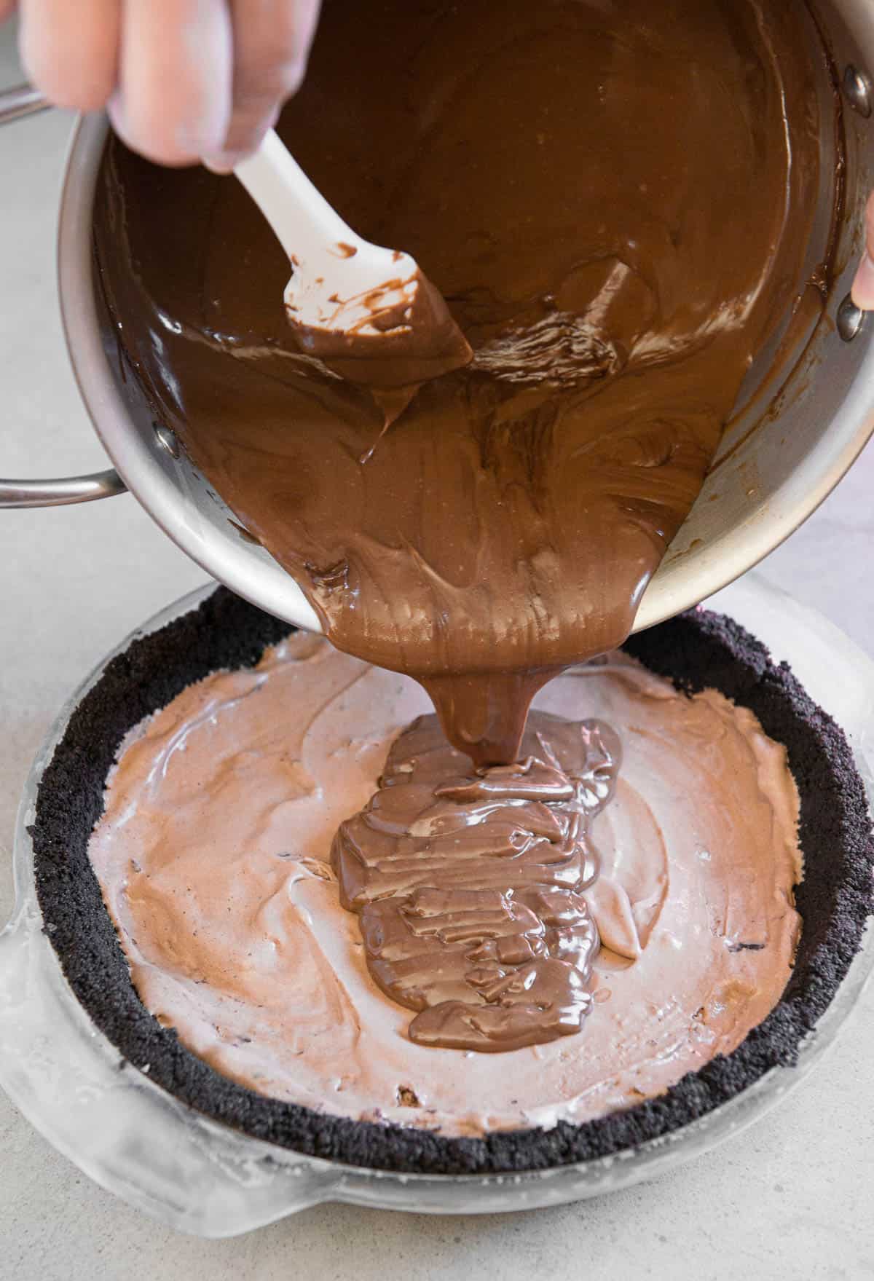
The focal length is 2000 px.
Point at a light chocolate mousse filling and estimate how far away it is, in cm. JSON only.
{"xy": [309, 957], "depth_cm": 61.6}
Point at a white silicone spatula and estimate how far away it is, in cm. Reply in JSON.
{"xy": [350, 286], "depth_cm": 52.6}
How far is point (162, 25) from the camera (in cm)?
39.4
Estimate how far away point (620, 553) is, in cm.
57.5
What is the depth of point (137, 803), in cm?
65.8
